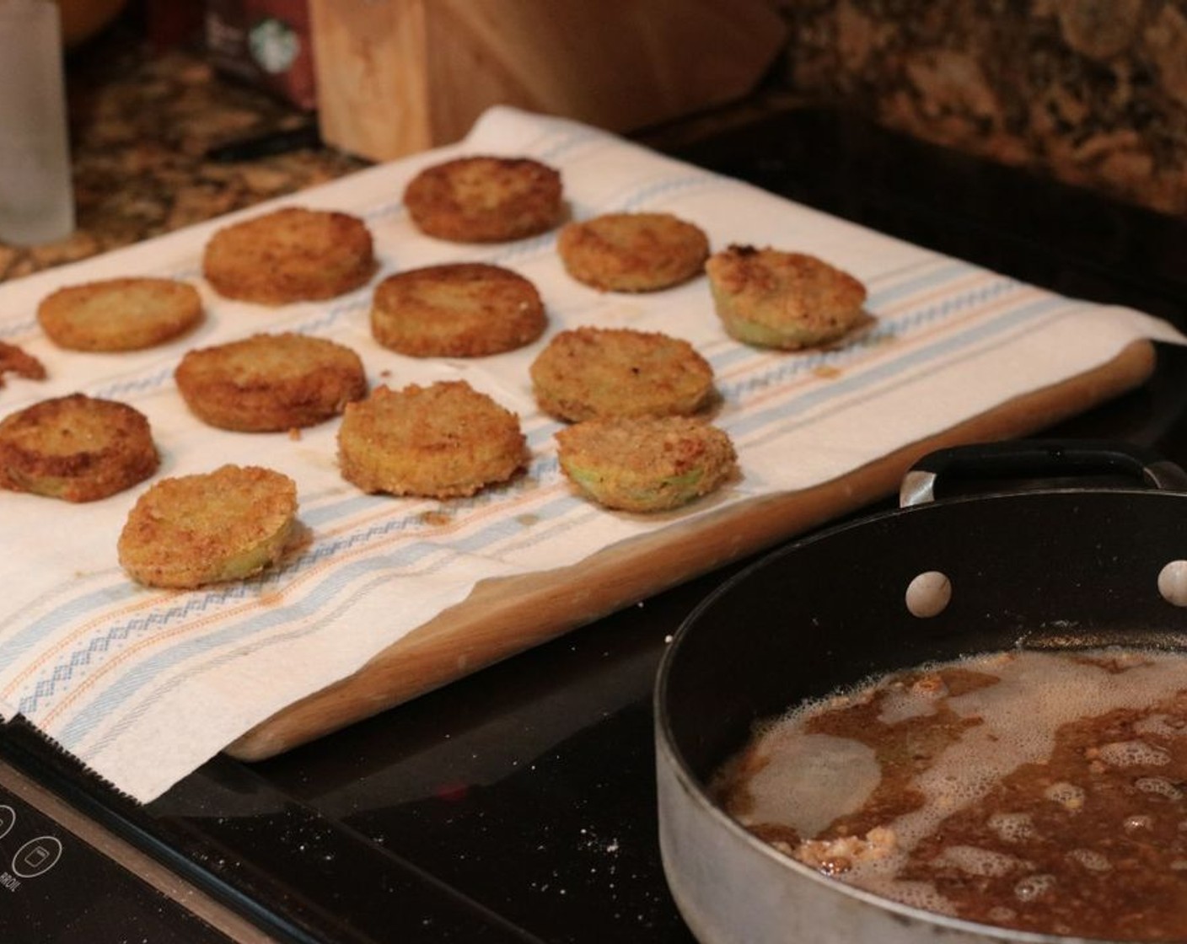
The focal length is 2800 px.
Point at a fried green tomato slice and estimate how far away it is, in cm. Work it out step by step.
Pixel: (428, 442)
Edges: (338, 442), (523, 439)
Apparent span = sqrt((523 - 338)^2 + (442 - 439)^2) = 185 px
Physical span: about 7.1 cm
Distance = focal length * physical span / apparent span = 2800 * 7.1 / 185 = 107.5 cm
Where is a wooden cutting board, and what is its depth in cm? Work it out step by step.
Pixel: (647, 569)
Edges: (234, 747), (1152, 355)
Apparent span = sqrt((1152 - 234)^2 + (747 - 355)^2) = 998 px
Physical span: about 36.2 cm
Distance = focal length * physical span / apparent span = 2800 * 36.2 / 998 = 101.6 cm
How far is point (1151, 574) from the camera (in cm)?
95.1
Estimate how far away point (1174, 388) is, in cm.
117.0
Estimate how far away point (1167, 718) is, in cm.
91.8
